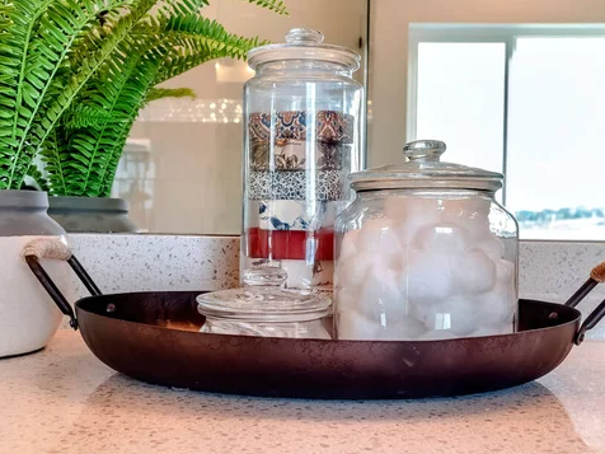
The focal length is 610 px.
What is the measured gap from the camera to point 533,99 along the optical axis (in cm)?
100

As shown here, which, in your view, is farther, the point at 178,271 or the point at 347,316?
the point at 178,271

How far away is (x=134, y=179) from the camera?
3.47ft

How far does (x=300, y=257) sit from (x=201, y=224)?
14.0 inches

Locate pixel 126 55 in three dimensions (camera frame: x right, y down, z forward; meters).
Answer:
(-0.26, -0.25, 0.90)

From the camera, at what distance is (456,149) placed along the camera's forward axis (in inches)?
39.4

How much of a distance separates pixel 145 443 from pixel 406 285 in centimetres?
25

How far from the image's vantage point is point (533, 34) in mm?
990

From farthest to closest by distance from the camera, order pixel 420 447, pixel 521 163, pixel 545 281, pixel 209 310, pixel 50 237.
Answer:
pixel 521 163 > pixel 545 281 > pixel 50 237 > pixel 209 310 > pixel 420 447

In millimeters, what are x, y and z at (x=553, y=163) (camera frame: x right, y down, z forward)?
(409, -104, 984)

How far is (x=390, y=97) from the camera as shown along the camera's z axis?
1.01 meters

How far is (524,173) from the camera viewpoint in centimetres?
99

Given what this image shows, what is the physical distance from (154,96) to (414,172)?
611 millimetres

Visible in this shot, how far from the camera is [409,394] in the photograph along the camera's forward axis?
0.47m

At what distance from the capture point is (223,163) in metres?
1.04

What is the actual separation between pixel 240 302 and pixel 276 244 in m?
0.14

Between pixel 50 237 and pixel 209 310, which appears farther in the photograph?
pixel 50 237

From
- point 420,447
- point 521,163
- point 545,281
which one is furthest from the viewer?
point 521,163

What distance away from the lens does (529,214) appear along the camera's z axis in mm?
984

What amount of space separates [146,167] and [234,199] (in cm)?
17

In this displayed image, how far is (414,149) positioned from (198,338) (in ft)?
1.08

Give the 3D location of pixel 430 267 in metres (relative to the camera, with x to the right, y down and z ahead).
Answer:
(0.11, 0.04, 0.54)

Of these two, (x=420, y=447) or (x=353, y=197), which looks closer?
(x=420, y=447)
